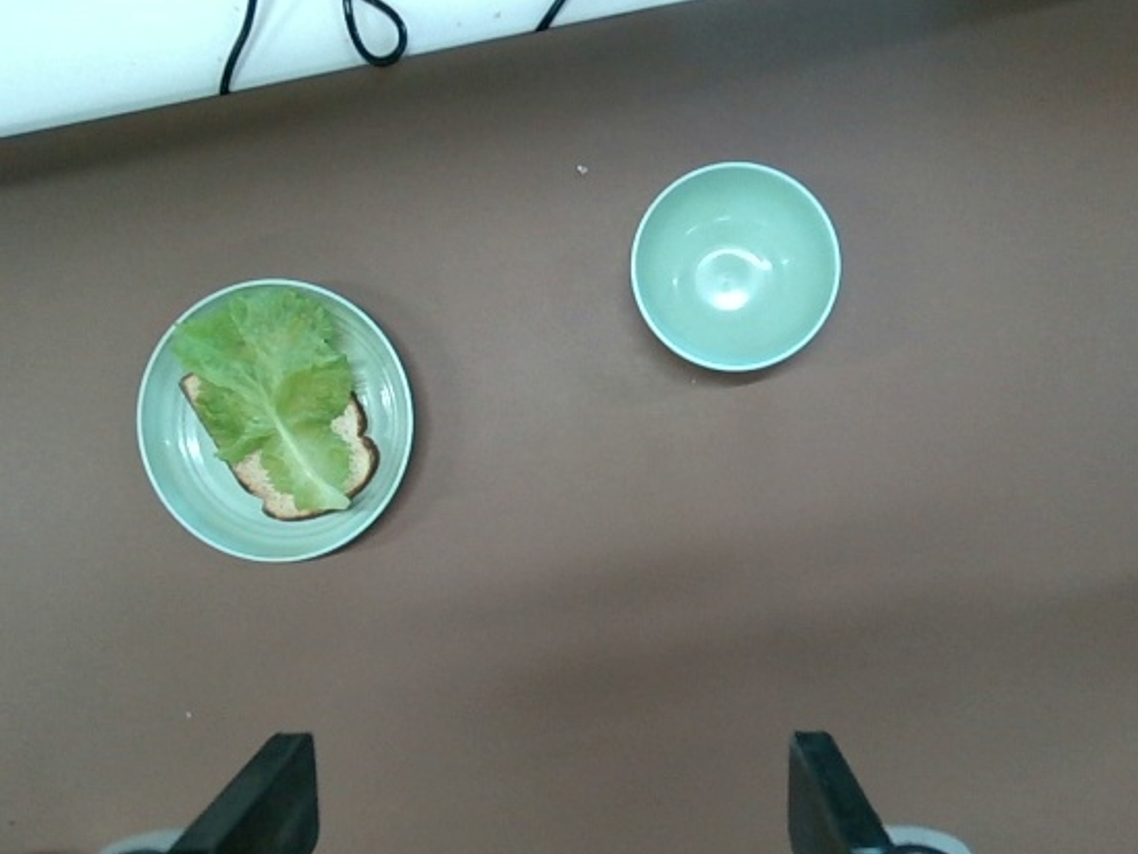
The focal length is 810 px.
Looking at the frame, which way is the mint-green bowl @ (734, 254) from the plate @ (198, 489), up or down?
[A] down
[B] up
[B] up
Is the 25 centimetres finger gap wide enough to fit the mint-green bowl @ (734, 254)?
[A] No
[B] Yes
[B] Yes
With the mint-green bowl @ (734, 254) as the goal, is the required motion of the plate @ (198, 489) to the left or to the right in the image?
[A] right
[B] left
[A] right
